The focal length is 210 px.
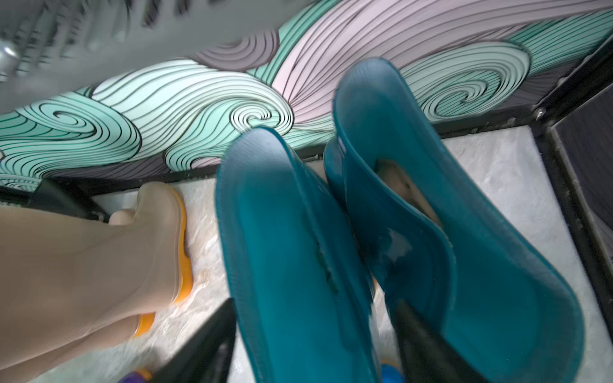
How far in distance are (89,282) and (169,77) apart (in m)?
0.27

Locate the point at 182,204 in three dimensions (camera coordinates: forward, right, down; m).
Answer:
(0.456, -0.275, 0.030)

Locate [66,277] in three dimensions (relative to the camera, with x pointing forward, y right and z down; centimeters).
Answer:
(24.8, -28.4, 9.5)

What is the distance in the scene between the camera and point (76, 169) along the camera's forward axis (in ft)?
1.69

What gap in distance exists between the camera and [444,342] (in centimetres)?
7.0

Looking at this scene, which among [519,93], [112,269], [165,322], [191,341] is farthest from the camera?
[165,322]

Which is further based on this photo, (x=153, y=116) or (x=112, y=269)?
(x=153, y=116)

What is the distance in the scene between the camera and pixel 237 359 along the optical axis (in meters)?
0.36

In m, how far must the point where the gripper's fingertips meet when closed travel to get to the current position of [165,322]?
0.46

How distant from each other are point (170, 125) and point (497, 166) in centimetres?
56.1

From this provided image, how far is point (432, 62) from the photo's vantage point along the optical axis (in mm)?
281

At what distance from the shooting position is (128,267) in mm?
320

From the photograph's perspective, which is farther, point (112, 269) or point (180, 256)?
point (180, 256)

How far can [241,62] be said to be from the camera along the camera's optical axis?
0.28m

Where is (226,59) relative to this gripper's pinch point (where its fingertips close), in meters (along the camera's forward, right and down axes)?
(0.175, -0.108, -0.203)

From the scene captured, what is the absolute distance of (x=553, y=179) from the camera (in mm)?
333

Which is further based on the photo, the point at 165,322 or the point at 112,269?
the point at 165,322

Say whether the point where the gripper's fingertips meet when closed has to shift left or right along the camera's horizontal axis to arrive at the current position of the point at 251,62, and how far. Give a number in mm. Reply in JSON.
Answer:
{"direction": "left", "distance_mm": 78}

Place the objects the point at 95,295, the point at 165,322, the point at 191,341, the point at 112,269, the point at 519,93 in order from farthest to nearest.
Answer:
the point at 165,322 > the point at 519,93 > the point at 112,269 > the point at 95,295 > the point at 191,341

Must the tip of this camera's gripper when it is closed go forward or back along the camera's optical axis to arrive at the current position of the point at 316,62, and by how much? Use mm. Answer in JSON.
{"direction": "forward", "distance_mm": 182}

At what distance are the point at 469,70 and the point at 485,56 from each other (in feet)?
0.07

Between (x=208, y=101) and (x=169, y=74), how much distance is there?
59 millimetres

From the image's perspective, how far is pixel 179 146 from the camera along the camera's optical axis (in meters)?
0.44

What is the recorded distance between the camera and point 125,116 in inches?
14.07

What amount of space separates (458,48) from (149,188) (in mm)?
570

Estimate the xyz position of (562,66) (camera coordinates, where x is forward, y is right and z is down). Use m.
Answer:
(0.290, 0.340, -0.155)

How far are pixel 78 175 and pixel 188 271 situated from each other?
0.41 metres
